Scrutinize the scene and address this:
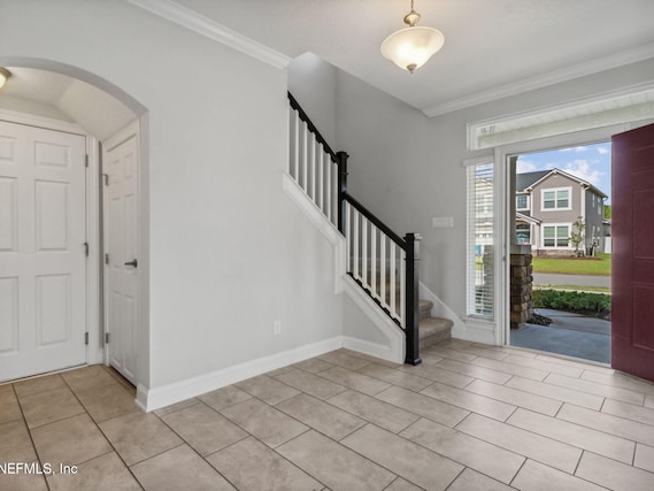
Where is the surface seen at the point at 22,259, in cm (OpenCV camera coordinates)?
(-260, 12, 289)

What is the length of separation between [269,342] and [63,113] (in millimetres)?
2822

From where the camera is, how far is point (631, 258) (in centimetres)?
316

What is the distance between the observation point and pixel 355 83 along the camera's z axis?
210 inches

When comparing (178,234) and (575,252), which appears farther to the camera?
(575,252)

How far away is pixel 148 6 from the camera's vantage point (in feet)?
7.86

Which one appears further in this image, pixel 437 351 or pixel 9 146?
pixel 437 351

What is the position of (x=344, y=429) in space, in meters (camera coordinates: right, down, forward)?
(0.11, 1.16, 2.19)

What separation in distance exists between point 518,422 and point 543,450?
318 millimetres

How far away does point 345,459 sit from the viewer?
74.1 inches

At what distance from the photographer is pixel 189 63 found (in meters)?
2.64

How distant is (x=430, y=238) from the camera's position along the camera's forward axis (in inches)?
180

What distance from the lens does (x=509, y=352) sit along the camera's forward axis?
3.81 metres

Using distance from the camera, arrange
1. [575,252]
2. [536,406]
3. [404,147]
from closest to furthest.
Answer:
[536,406] < [404,147] < [575,252]

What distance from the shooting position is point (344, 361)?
3451 mm

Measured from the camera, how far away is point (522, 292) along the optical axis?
5.04m

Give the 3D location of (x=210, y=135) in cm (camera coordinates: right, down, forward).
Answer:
(-93, -89, 276)

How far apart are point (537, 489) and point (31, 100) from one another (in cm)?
450

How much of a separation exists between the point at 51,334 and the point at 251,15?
3.20 metres

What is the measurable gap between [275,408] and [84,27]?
9.17 feet

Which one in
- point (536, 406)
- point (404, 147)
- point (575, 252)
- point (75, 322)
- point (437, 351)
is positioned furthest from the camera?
point (575, 252)

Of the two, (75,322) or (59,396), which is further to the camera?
(75,322)

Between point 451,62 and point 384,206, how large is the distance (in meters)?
2.11
